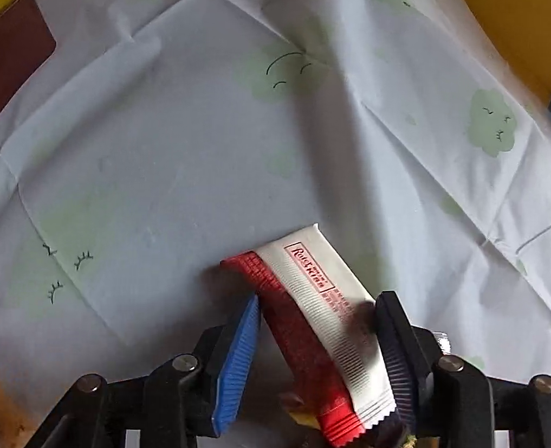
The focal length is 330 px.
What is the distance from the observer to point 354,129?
15.3cm

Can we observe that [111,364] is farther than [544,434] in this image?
Yes

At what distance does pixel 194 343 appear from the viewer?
132 millimetres

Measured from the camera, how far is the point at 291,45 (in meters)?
0.172

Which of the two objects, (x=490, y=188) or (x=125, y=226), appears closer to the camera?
(x=125, y=226)

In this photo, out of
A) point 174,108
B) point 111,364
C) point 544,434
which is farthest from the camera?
point 174,108

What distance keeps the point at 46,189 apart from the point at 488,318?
0.797ft

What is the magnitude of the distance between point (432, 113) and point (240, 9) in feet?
0.452

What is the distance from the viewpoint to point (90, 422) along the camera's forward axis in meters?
0.057

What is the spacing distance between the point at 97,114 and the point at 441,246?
194 mm

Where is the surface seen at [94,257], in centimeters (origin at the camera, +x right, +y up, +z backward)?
(-8.2, -1.6, -13.5)

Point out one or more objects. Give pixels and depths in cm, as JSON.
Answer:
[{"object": "red-and-white bar", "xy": [324, 331], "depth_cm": 11.1}]

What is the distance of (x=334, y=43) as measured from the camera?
0.537 ft

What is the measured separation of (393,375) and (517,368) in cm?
12.4

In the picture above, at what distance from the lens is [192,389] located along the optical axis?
2.98 inches

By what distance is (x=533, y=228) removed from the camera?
0.169 metres

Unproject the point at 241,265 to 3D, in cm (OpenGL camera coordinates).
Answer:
(-1.4, -1.7, -13.3)

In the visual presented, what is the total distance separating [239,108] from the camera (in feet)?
0.528
